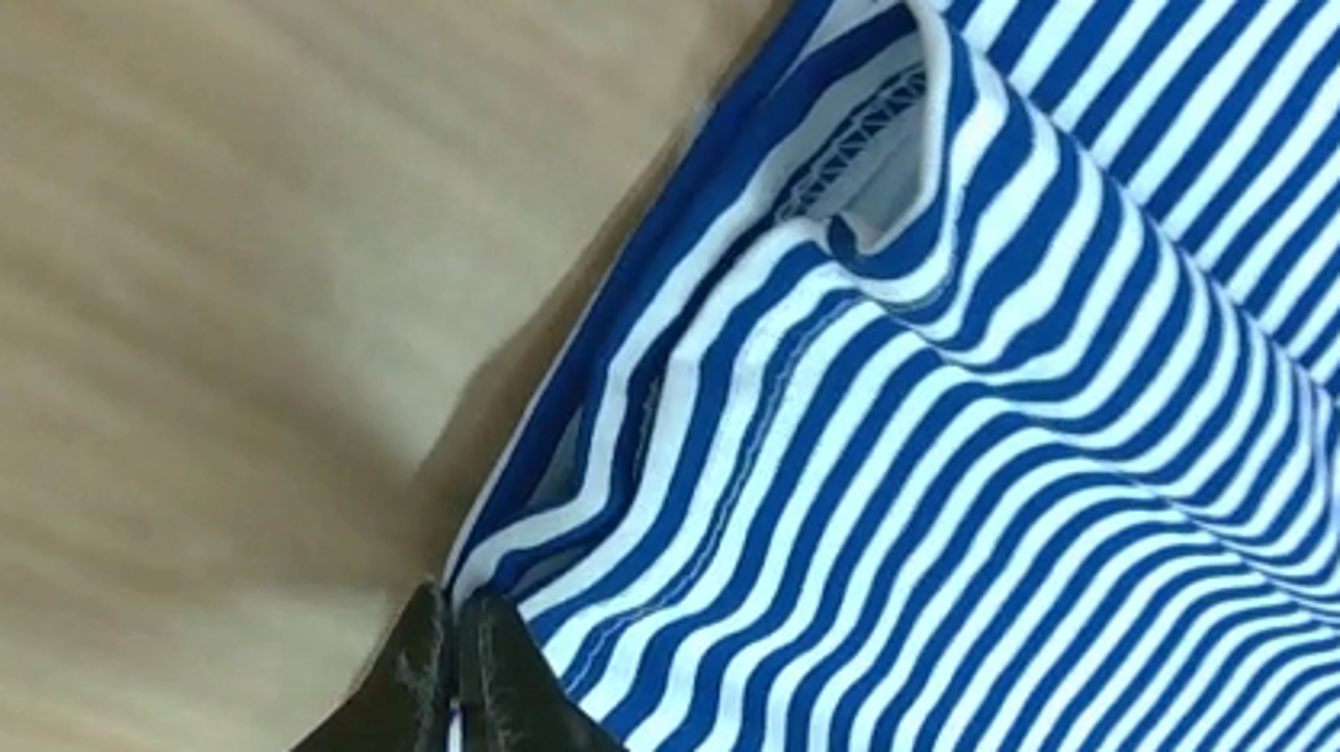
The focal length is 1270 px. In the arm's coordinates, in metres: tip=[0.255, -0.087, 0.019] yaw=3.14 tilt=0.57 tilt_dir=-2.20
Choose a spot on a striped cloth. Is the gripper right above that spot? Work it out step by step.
Striped cloth: pixel (1026, 419)
Going straight down, the gripper lands at: (435, 582)
Error right in the image ≈ 0.084 m
Error up in the image ≈ 0.012 m
Image right, in the arm's axes = (cos(yaw), sin(yaw)) = (cos(3.14), sin(3.14)) = (-1.000, 0.002)
Image up, in the arm's axes = (-sin(yaw), cos(yaw)) = (-0.002, -1.000)
Move = error right × image right + error up × image up = 0.084 × (-1.000, 0.002) + 0.012 × (-0.002, -1.000) = (-0.084, -0.012) m
New position = tip + move = (0.255, -0.087) + (-0.084, -0.012) = (0.171, -0.099) m
Length of the move = √((-0.084)² + (-0.012)²) = 0.085 m
Lined up (within 0.02 m)? 0.085 ≥ 0.02, so no
